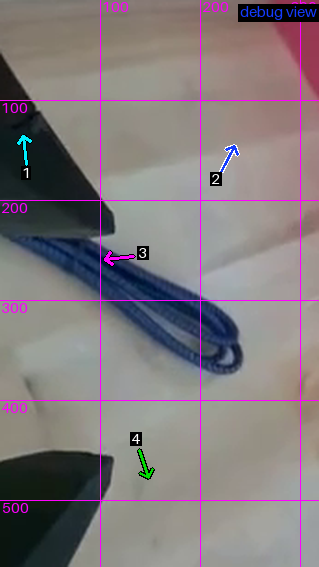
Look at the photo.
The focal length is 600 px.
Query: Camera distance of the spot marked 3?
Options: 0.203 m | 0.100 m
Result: 0.203 m
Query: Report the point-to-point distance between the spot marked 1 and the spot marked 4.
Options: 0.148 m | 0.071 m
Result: 0.148 m
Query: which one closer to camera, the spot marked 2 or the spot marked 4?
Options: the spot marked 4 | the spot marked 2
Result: the spot marked 4
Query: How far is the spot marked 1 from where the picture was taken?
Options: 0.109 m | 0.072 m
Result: 0.072 m
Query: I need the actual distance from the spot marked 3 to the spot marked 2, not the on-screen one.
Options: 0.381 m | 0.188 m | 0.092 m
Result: 0.092 m
